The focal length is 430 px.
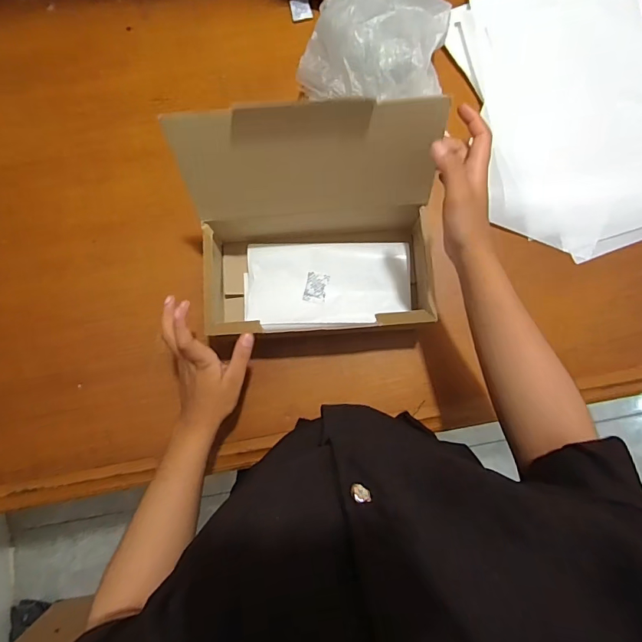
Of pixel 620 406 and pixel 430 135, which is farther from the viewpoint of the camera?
pixel 620 406

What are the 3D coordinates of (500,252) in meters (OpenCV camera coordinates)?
(0.253, -0.097, 0.602)

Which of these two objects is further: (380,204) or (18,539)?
(18,539)

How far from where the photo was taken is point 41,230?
24.05 inches

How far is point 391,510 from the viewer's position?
265mm

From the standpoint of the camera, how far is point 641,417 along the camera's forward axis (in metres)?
1.24

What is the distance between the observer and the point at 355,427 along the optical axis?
1.223 ft

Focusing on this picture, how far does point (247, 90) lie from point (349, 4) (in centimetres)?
18.7

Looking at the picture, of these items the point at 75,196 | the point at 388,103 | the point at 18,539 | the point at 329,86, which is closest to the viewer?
the point at 388,103

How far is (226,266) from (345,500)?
1.330 feet

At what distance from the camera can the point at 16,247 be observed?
0.61 meters

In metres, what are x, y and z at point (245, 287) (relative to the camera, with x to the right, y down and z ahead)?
(-0.102, -0.045, 0.580)

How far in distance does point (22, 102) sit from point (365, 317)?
0.60 m

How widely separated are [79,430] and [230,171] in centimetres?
40.3

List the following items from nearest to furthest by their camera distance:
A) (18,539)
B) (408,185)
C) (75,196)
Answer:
(408,185) → (75,196) → (18,539)

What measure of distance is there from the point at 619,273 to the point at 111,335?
70.0cm

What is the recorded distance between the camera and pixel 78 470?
1.894ft

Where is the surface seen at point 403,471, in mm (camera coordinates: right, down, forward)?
(57, 104, 295)

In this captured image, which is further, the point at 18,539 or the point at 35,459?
the point at 18,539

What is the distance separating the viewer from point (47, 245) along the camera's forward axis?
60.7cm

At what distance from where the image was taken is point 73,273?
598mm

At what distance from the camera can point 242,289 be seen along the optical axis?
23.22 inches

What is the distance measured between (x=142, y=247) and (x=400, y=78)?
0.41 m
